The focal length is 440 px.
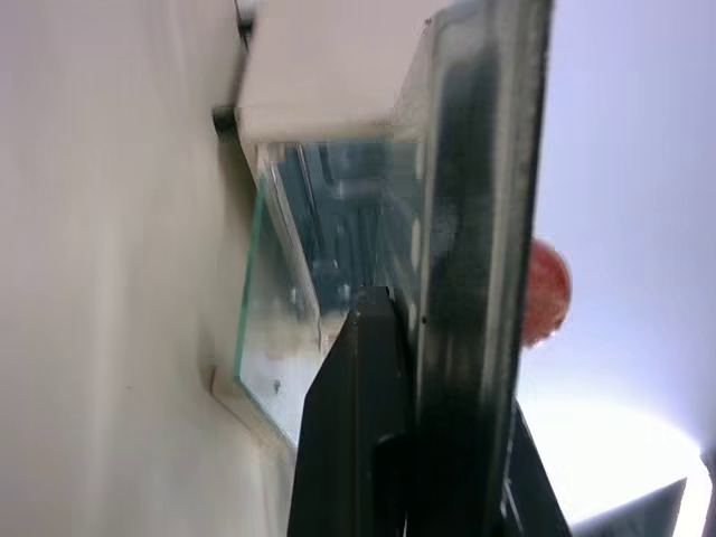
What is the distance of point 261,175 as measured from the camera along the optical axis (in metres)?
0.29

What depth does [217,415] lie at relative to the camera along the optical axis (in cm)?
23.8

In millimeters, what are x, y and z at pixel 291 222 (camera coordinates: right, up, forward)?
(-53, 38, 352)

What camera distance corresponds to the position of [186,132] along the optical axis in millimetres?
224

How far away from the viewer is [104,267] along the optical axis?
16.0cm

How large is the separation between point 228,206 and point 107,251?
0.373 feet

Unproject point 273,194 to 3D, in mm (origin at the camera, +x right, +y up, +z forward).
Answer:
(-59, 53, 307)

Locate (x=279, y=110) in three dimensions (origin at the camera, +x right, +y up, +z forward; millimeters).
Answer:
(-52, 105, 289)

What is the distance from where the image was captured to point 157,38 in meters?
0.20

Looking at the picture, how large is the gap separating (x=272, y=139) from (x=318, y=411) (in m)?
0.26

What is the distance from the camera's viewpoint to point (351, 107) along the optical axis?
284mm

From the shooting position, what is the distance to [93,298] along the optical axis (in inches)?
6.05

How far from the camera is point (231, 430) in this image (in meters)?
0.26

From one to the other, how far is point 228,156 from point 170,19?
82mm

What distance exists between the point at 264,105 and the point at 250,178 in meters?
0.05

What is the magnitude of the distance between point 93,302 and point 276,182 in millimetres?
181

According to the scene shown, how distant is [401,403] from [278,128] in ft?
0.84

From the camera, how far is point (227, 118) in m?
0.27
